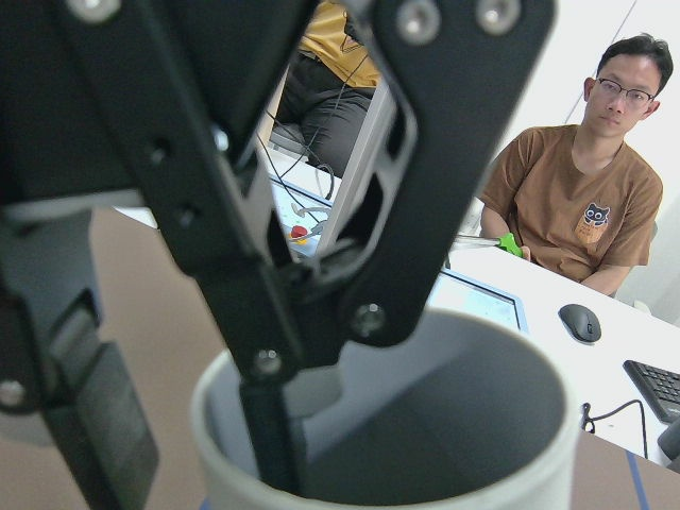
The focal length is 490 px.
the spot at (557, 491) distance from viewpoint: 10.5 centimeters
less depth (the spot at (619, 322) vs the spot at (128, 271)): The spot at (128, 271)
the spot at (264, 474) z distance from camera: 11.5 centimeters
the spot at (605, 135) range from camera: 138.6 centimeters
